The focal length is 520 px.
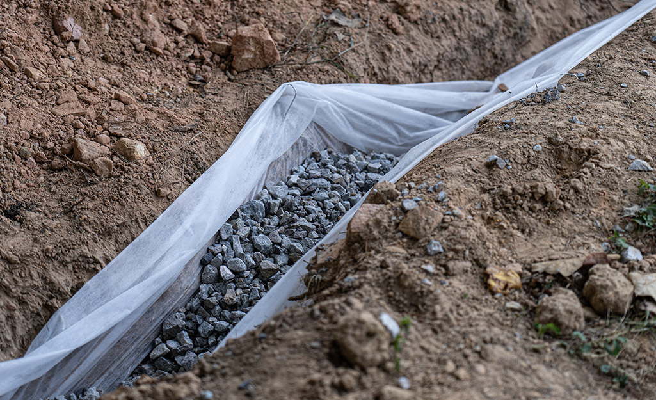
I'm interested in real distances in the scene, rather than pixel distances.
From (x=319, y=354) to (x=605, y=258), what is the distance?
4.10ft

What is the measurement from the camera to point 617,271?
207cm

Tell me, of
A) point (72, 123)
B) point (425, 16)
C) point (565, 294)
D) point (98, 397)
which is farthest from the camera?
point (425, 16)

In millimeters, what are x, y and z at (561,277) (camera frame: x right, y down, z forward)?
(947, 314, 2092)

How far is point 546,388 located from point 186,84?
2.80 meters

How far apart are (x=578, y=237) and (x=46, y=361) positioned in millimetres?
2409

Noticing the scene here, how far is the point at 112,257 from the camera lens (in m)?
2.61

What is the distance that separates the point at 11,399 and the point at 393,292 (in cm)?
182

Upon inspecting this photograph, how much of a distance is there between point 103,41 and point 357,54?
1.77m

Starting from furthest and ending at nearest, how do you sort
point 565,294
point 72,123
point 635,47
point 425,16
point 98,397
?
1. point 425,16
2. point 635,47
3. point 72,123
4. point 98,397
5. point 565,294

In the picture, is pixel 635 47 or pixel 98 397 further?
pixel 635 47

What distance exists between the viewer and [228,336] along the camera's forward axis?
2.28 meters

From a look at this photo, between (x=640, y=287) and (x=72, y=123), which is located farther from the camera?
(x=72, y=123)

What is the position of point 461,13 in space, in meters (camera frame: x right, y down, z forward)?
(1.15, -1.61, 4.45)

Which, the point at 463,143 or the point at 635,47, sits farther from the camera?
the point at 635,47

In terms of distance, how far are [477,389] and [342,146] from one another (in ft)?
7.10

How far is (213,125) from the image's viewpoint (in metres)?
3.18

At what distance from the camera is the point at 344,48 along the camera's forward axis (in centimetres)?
387

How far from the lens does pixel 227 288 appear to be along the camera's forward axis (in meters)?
2.72

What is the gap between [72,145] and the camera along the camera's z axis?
286cm

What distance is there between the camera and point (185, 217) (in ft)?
8.87

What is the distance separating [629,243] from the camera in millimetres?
2250

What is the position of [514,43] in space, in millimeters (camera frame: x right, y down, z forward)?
(1763, -1479, 4867)
